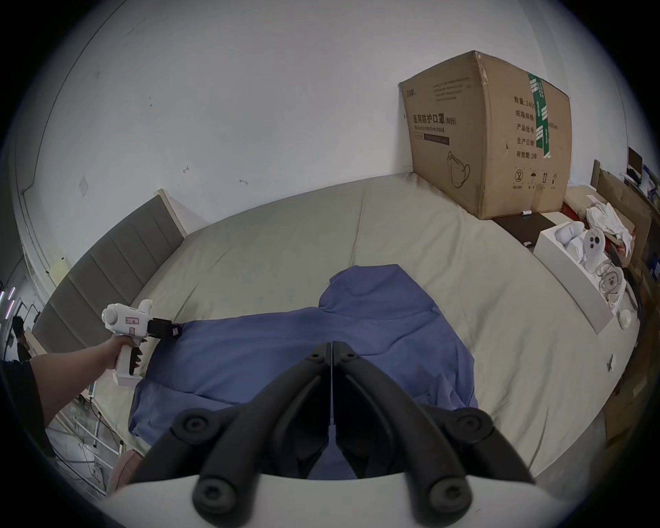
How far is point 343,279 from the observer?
40.1 centimetres

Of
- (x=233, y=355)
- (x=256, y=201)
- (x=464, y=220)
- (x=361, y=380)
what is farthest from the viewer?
(x=256, y=201)

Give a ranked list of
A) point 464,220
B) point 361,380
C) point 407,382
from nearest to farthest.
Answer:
1. point 361,380
2. point 407,382
3. point 464,220

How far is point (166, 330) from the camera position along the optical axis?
1.131 feet

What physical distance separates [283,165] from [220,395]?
3.309 ft

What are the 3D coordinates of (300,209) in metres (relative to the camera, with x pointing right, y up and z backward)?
(-0.124, 0.235, -0.807)

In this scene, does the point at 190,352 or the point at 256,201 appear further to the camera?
the point at 256,201

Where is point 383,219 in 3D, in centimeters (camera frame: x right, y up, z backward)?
(16.4, 13.6, -57.1)

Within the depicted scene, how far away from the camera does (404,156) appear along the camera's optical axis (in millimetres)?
900

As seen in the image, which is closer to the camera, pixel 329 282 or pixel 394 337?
pixel 394 337

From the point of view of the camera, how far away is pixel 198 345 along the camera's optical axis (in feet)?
1.122

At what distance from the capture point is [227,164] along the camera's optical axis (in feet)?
2.929

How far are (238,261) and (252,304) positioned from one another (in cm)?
23.3

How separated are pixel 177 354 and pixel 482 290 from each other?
0.661 meters

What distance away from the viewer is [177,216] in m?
1.044

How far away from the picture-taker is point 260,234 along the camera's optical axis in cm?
70.6

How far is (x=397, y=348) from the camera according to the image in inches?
10.22

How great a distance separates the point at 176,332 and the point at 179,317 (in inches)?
3.75

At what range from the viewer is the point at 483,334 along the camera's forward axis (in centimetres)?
23.4

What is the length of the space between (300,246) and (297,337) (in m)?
0.303

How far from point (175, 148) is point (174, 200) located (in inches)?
13.98

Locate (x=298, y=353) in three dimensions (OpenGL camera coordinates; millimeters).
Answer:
(-51, -143, -291)

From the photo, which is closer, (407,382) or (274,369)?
(407,382)
